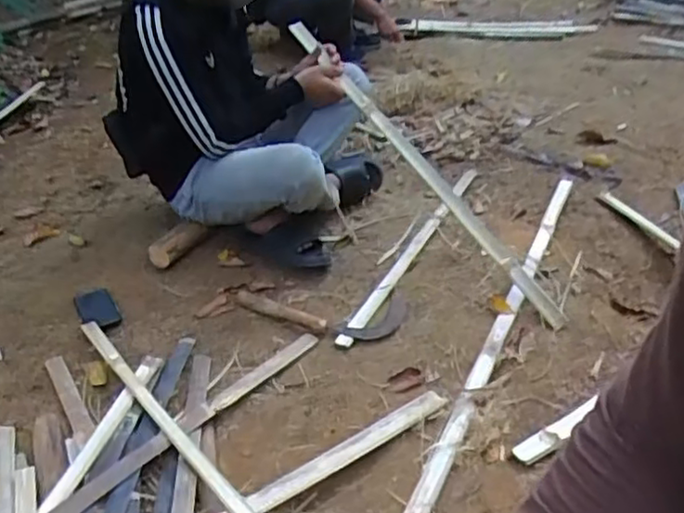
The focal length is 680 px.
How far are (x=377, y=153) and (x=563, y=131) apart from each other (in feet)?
2.165

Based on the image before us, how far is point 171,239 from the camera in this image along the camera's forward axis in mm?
1511

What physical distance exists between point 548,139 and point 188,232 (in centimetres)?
128.4

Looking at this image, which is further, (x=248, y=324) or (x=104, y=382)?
(x=248, y=324)

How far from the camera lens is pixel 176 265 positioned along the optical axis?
60.51 inches

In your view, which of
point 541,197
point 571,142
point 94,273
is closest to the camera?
point 94,273

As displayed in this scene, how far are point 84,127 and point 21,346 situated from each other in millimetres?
1144

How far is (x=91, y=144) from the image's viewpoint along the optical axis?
2169 mm

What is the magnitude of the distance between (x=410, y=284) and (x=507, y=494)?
0.527 m

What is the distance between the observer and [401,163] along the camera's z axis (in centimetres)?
206.3

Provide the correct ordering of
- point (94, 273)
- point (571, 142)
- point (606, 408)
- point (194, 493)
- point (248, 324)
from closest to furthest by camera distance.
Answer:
point (606, 408) < point (194, 493) < point (248, 324) < point (94, 273) < point (571, 142)

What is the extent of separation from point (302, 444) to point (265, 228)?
0.614m

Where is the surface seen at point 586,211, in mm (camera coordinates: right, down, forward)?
(641, -118, 1858)

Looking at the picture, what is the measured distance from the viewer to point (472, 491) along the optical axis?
1.063 metres

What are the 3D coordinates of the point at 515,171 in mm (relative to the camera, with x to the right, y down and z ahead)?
(505, -250, 2045)

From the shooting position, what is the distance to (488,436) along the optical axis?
1.153 meters

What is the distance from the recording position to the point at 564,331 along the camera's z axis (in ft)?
4.640

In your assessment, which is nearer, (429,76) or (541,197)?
(541,197)

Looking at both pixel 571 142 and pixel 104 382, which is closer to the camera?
pixel 104 382

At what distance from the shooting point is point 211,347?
51.38 inches

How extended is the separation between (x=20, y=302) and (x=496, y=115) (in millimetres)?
1680

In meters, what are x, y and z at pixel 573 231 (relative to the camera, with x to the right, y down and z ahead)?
(0.578, -0.063, 1.766)

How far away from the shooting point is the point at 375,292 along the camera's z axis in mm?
1434
